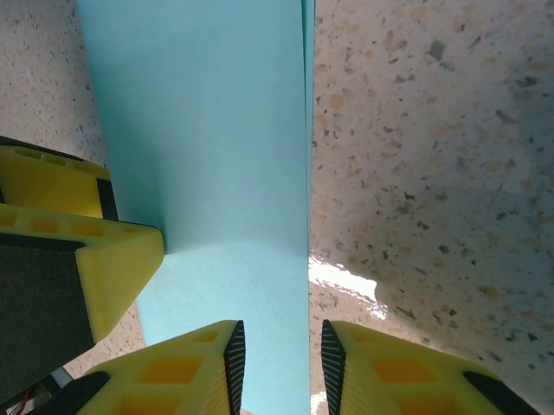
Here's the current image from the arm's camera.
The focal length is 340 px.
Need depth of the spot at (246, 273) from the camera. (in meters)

0.13 meters

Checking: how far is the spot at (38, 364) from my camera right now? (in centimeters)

10 centimeters

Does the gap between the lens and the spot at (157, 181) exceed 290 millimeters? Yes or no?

no

